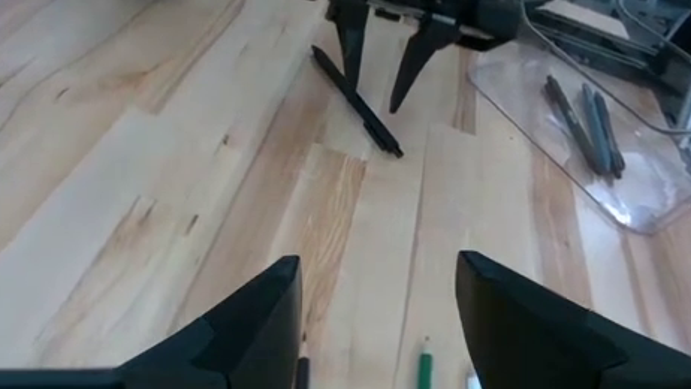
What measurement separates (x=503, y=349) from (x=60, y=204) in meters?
0.273

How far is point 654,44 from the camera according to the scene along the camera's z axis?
54.6 cm

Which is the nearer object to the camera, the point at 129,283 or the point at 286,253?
the point at 129,283

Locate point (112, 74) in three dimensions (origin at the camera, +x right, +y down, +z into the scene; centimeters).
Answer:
(-17.6, -9.1, 36.0)

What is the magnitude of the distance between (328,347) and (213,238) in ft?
0.308

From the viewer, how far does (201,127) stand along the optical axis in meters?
0.347

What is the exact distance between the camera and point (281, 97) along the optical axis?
394 mm

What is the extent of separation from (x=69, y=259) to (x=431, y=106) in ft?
1.041

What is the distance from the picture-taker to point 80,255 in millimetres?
259

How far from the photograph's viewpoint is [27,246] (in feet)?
0.833

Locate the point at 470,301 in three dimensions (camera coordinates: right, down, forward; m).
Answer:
(0.025, 0.021, 0.097)

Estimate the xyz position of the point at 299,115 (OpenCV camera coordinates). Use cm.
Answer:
(-3.7, -6.3, 38.7)

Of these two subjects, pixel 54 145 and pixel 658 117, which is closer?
pixel 54 145

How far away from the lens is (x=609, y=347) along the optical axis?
6.4 centimetres

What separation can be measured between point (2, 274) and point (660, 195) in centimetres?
48.5

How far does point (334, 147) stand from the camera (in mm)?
373

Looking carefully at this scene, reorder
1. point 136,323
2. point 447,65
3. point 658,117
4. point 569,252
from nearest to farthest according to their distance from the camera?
point 136,323
point 569,252
point 447,65
point 658,117

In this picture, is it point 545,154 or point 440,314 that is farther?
point 545,154

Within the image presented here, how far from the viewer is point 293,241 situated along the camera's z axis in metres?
0.305

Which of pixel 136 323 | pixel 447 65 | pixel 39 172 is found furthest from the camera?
pixel 447 65

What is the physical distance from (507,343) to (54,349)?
0.224 metres

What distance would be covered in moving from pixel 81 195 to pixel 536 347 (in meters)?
0.282

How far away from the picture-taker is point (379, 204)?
0.346 meters
